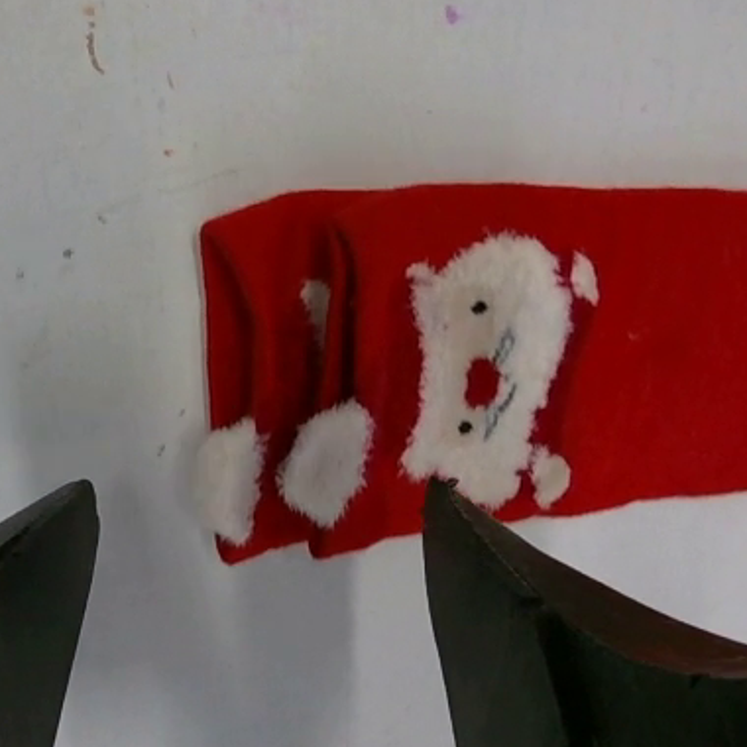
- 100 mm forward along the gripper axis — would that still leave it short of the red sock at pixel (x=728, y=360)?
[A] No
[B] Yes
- A
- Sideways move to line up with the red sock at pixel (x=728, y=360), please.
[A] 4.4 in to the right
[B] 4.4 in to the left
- A
